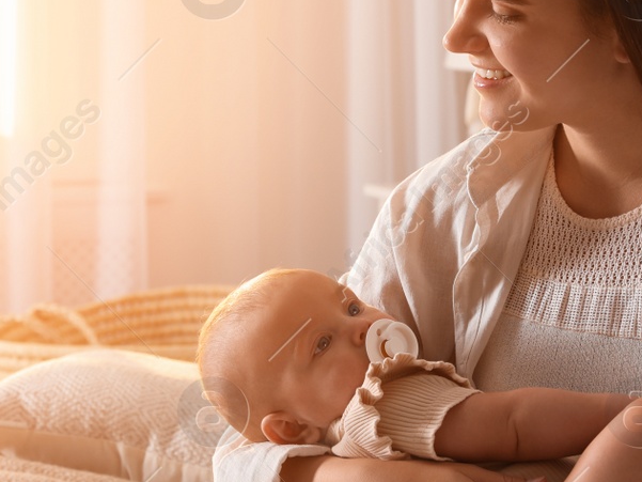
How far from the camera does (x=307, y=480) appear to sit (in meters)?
1.32

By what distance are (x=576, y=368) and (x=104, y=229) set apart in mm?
2434

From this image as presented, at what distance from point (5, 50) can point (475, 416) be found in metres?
2.57

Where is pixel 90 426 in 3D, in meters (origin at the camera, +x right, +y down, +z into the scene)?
(-0.33, 0.26, 2.03)

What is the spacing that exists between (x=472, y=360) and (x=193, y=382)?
2.54 ft

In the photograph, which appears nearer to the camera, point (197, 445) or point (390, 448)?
point (390, 448)

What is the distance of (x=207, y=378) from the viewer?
1.38m

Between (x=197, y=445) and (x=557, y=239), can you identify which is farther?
(x=197, y=445)

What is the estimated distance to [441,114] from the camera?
12.1ft

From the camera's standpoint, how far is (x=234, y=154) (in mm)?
3750

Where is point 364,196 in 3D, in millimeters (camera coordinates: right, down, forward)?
(117, -119, 3705)

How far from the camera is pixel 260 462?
1.34m

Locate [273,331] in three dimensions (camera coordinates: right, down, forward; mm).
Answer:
(-43, 85, 1329)

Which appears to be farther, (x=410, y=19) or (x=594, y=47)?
(x=410, y=19)

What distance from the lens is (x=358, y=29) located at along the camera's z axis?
12.0 ft

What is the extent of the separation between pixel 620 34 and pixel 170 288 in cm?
233

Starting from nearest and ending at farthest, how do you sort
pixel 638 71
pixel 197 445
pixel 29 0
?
pixel 638 71
pixel 197 445
pixel 29 0

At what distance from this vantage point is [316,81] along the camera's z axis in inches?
149

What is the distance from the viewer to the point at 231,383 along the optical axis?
1.36 metres

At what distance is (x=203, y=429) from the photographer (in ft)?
6.45

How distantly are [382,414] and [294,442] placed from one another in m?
0.15

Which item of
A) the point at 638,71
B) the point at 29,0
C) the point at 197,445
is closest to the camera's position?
the point at 638,71

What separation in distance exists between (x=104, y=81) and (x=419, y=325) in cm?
227
